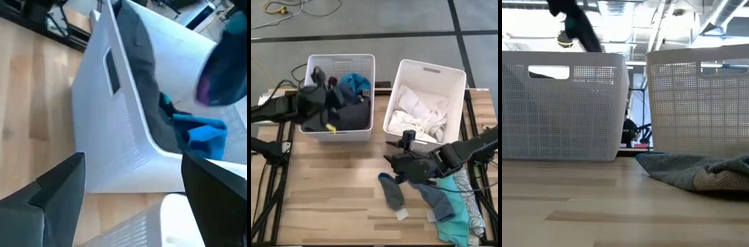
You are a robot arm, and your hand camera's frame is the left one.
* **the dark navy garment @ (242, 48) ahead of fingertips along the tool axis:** 17.7 centimeters
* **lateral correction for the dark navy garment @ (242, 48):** Right
